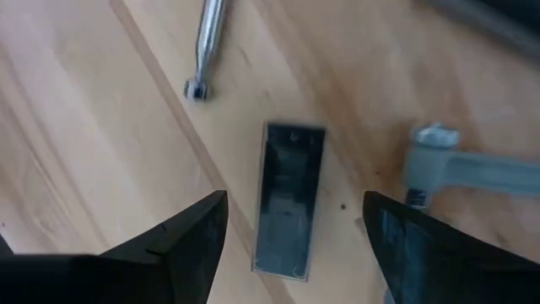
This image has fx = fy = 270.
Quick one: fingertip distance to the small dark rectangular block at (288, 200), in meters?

0.004 m in a straight line.

